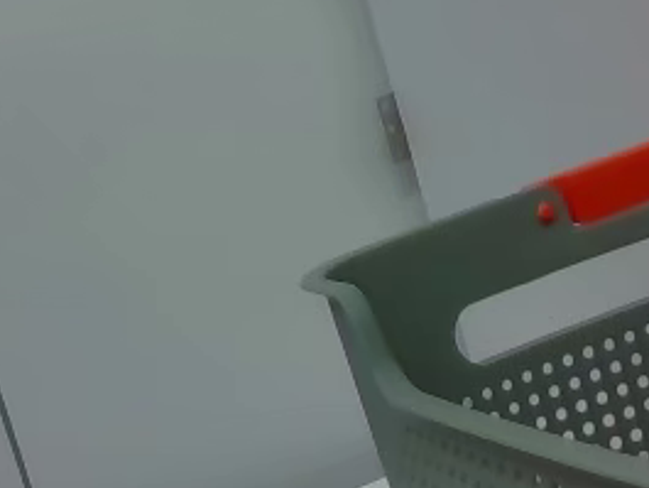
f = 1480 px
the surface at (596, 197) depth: 64.6 centimeters
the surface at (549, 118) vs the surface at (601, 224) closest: the surface at (601, 224)
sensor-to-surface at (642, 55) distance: 76.2 centimeters
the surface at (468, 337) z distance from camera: 96.9 centimeters
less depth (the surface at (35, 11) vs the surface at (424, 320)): the surface at (424, 320)
